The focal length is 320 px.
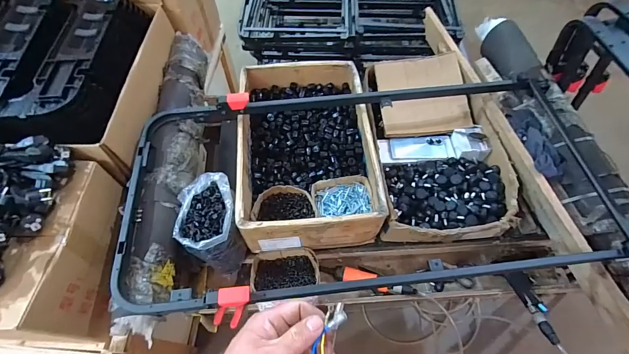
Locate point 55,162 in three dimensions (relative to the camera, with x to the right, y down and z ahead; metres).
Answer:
(-0.522, -0.030, 0.645)

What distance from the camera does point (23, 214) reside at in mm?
633

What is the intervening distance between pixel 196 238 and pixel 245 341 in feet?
1.36

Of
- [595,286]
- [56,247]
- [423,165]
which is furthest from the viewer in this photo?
[423,165]

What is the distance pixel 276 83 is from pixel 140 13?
431 millimetres

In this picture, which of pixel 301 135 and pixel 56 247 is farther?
pixel 301 135

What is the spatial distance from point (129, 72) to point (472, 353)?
1710mm

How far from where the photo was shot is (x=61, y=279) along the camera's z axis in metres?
0.62

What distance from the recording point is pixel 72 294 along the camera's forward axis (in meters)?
0.64

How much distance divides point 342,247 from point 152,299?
0.45m

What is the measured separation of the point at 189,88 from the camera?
918mm

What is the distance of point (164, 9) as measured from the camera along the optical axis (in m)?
0.98

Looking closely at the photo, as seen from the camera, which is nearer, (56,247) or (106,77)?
(56,247)

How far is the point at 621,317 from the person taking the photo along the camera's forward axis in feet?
2.08

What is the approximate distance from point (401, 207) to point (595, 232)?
430mm

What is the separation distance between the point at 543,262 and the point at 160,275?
0.86 meters

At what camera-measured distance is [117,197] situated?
0.77 meters

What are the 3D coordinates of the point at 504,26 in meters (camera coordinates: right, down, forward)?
(0.633, -0.500, 1.064)

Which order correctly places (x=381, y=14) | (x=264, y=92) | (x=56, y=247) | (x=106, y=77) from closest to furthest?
(x=56, y=247) < (x=106, y=77) < (x=264, y=92) < (x=381, y=14)

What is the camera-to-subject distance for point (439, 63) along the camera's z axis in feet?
3.32

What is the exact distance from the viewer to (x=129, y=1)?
926 millimetres

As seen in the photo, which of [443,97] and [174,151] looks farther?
[443,97]

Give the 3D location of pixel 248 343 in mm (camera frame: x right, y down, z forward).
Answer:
(-69, 174, 335)
